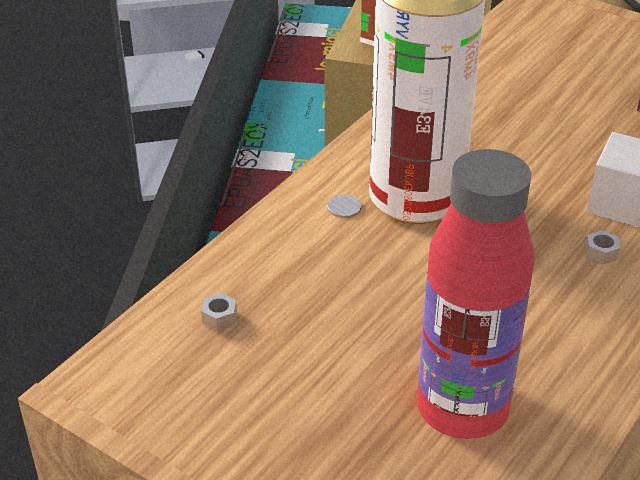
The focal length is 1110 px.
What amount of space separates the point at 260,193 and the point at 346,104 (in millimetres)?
496

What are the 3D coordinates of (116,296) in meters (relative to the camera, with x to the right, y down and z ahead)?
(-0.203, 0.056, 1.114)

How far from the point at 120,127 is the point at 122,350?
2329 millimetres

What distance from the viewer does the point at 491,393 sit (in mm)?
478

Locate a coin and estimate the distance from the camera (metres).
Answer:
(344, 206), 0.618 metres

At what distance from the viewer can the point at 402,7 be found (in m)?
0.527

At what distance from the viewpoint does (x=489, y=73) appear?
728 mm

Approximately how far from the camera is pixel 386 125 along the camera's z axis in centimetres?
57.4

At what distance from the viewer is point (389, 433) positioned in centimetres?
49.7

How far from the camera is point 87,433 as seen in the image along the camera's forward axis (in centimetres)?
49.7

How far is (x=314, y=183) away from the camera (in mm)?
638

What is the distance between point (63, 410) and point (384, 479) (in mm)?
149

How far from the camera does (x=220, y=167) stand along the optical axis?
148.7 cm

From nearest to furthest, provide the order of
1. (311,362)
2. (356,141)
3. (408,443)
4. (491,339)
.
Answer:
(491,339) → (408,443) → (311,362) → (356,141)

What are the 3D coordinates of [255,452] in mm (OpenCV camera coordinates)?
(-28, 93, 489)

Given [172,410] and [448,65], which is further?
[448,65]

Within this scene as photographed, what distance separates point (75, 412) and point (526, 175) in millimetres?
231

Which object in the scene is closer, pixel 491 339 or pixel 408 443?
pixel 491 339
